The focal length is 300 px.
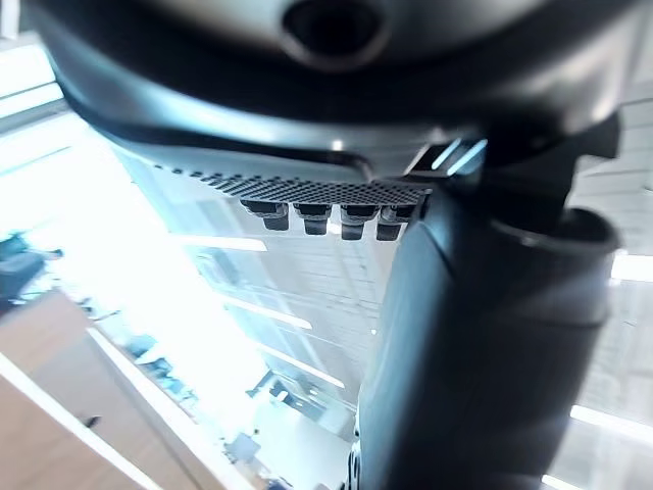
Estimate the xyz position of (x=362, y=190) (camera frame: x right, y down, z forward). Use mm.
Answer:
(6, -17, 74)

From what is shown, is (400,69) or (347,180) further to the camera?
(347,180)

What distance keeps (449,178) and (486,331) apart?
1.06 inches

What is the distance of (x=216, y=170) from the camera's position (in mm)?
65

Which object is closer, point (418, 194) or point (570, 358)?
point (570, 358)

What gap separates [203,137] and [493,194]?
0.049 m

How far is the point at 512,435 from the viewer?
50mm

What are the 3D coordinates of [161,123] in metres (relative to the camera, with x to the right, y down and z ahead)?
(-0.029, -0.023, 0.050)

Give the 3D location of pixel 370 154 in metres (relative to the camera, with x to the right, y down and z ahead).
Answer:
(0.005, -0.018, 0.052)

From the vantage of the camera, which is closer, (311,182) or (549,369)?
(549,369)

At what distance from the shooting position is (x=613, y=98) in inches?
1.72

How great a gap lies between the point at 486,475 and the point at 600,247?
42mm

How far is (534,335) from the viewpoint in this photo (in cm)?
4.5

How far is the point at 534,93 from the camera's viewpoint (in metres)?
0.041

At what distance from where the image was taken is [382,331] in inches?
2.54

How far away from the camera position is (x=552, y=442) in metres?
0.050

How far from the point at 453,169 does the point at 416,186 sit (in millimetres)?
13

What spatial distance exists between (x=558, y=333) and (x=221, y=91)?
2.35 inches

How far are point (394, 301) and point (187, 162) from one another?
49mm

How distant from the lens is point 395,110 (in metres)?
0.044

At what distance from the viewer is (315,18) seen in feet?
0.123
